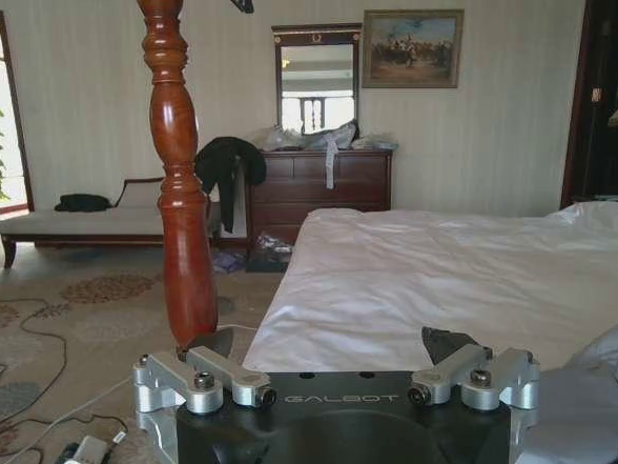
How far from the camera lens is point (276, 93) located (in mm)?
3614

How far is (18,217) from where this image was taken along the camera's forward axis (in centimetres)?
330.7

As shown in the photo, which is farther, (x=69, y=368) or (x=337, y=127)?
(x=337, y=127)

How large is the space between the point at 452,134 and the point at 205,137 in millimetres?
2202

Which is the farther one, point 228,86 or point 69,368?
point 228,86

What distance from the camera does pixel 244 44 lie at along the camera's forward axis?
141.47 inches

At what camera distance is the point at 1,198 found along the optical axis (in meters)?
5.13

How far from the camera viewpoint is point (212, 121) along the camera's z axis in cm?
373.4

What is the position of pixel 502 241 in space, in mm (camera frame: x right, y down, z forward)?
(604, 30, 1288)

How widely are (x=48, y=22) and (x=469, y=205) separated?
13.396 feet

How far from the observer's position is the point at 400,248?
120.4 cm

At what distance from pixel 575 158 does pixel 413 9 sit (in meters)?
1.86

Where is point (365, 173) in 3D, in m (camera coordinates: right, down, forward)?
(0.442, -0.461, 3.269)

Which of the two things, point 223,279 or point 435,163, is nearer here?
point 223,279

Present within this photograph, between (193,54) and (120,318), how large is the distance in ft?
7.99

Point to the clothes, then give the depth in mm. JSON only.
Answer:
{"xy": [589, 405], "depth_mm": 387}

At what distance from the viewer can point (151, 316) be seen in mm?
2335

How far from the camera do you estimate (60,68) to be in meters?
3.72
